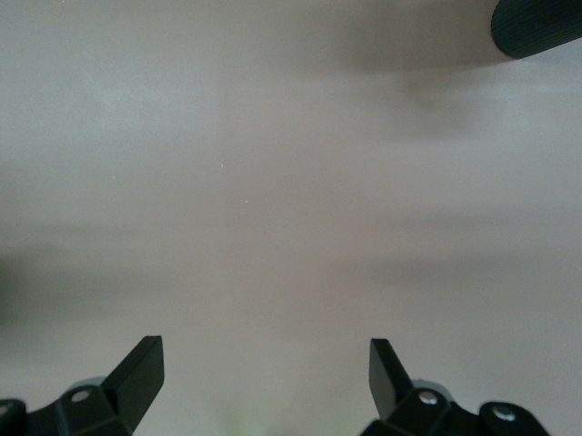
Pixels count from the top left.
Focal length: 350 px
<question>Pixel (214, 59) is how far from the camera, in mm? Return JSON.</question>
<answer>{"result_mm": 515}</answer>
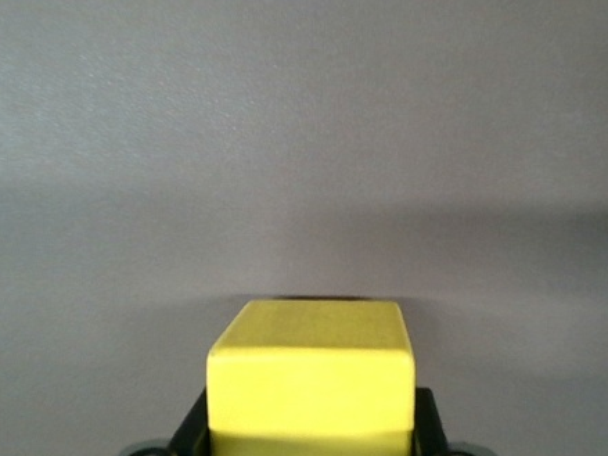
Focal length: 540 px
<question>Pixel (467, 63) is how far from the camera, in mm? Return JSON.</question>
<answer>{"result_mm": 176}</answer>
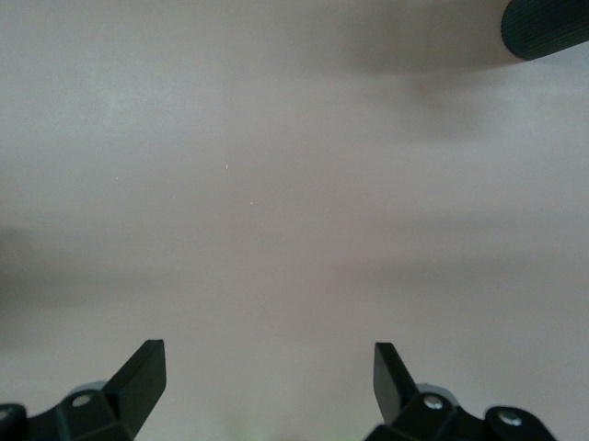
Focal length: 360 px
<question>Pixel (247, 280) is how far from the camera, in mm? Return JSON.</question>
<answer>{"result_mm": 588}</answer>
